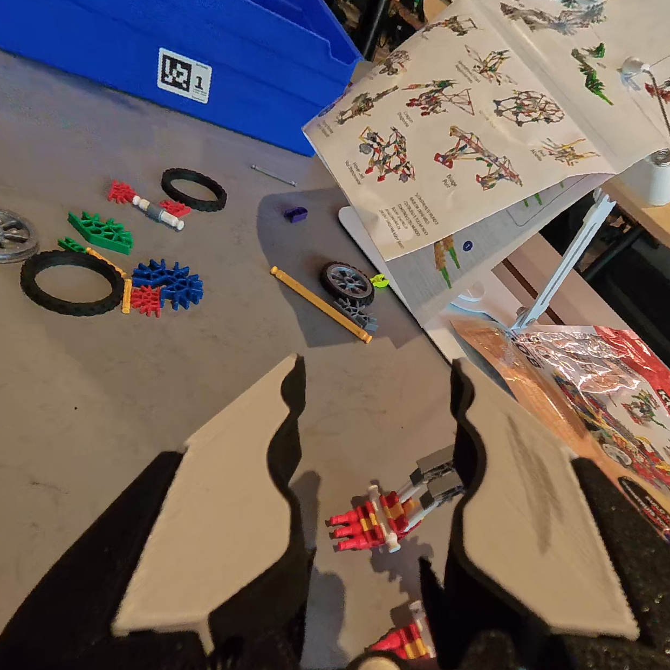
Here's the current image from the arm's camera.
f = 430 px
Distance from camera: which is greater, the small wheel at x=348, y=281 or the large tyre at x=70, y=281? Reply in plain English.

Of the two, the small wheel at x=348, y=281 and the large tyre at x=70, y=281, the farther is the small wheel.

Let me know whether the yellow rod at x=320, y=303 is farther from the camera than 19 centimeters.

yes

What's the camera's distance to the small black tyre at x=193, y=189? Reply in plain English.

In this image, the depth of the small black tyre at x=193, y=189 is roughly 37.4 centimeters.

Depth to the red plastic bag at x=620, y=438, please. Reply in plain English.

From the viewpoint of this photo, the red plastic bag at x=620, y=438 is 34.0 centimeters away.

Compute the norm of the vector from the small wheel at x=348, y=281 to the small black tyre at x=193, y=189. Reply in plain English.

The small wheel at x=348, y=281 and the small black tyre at x=193, y=189 are 13.8 centimeters apart.

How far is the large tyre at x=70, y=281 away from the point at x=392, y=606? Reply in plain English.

The distance from the large tyre at x=70, y=281 to the point at x=392, y=606 is 23.8 centimeters.

